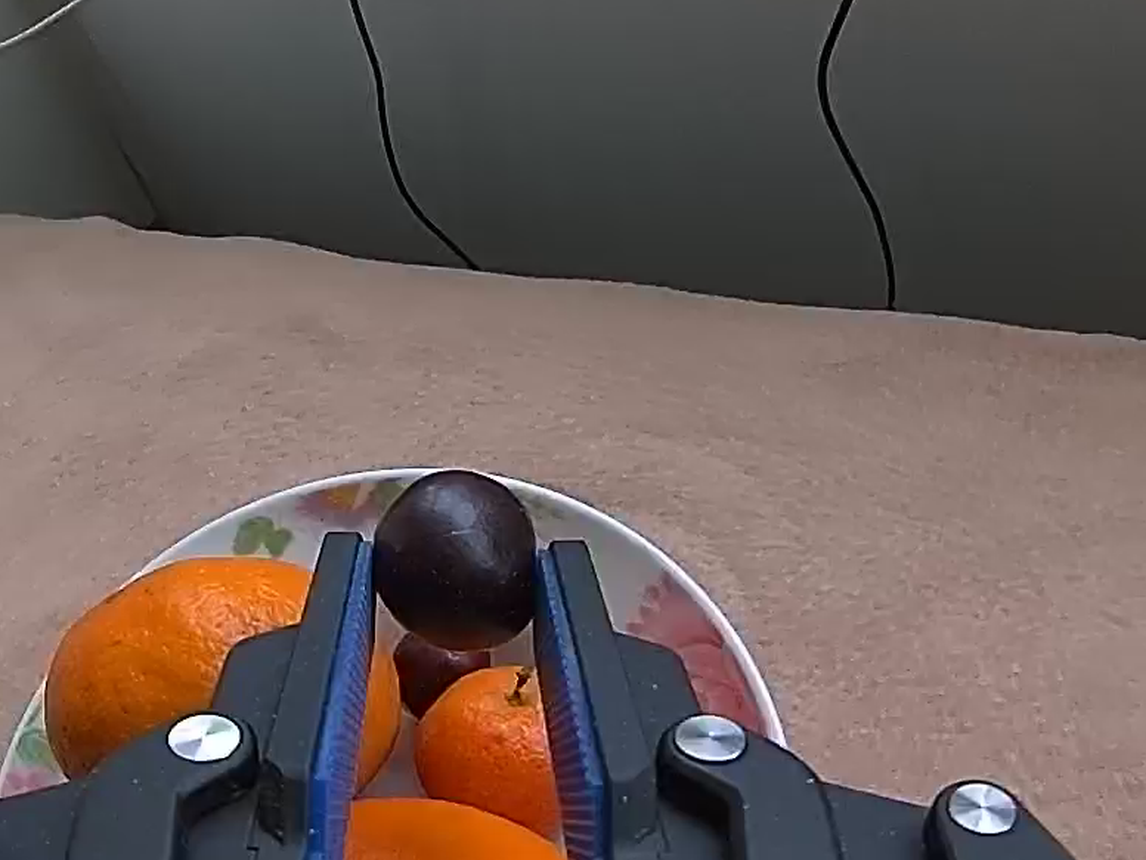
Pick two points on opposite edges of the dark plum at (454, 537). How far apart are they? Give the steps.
Actual size ≈ 2.5 cm
Edges: (452, 650), (456, 470)
Size in the image = √((456 − 452)² + (650 − 470)²) = 180 px
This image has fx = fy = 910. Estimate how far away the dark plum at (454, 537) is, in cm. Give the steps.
Distance = focal length × actual size ÷ size in the image = 910 × 2.5 ÷ 180 = 12.6 cm
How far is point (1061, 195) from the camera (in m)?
0.314
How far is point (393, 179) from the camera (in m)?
0.498
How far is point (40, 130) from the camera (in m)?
0.570
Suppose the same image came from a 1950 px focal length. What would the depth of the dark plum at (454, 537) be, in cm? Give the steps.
Distance = focal length × actual size ÷ size in the image = 1950 × 2.5 ÷ 180 = 27.1 cm
